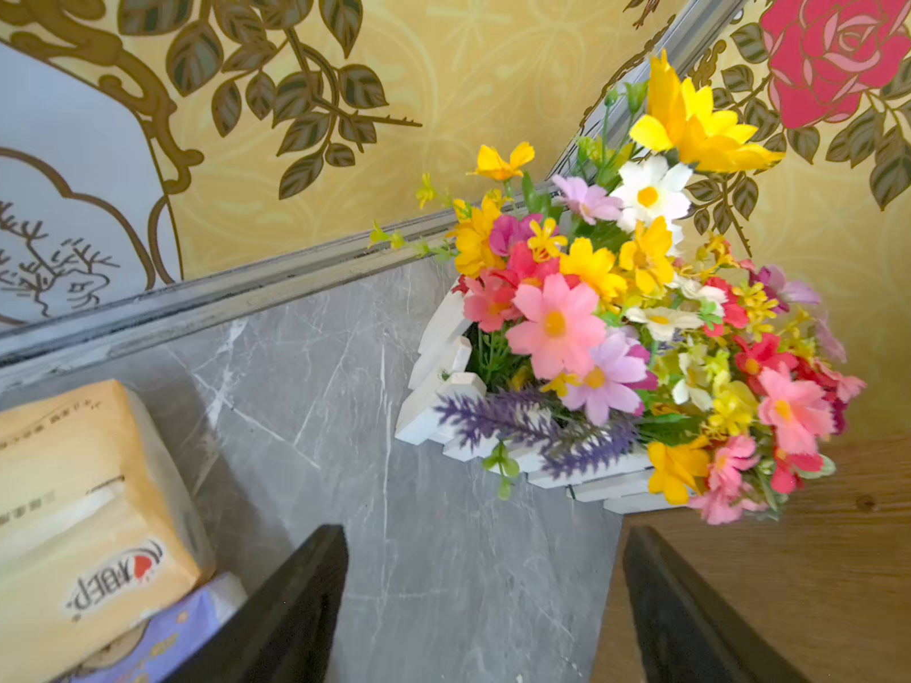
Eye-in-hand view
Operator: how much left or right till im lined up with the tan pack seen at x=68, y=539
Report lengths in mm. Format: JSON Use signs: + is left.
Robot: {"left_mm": 155}
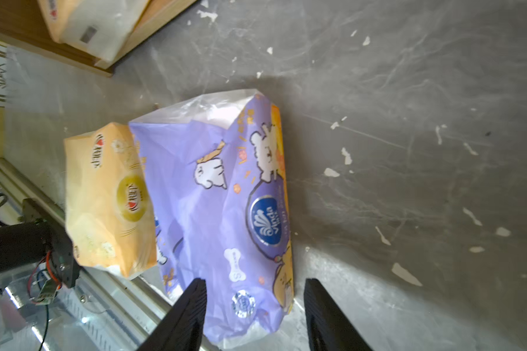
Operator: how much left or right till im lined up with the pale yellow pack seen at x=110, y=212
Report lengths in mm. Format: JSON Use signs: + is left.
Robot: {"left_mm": 119}
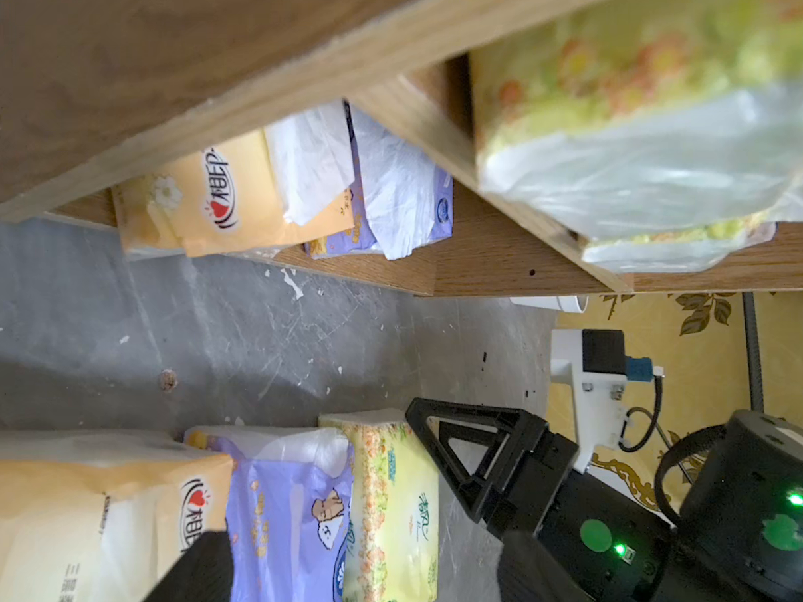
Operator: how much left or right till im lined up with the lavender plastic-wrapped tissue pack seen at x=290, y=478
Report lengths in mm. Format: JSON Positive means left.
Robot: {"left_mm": 33}
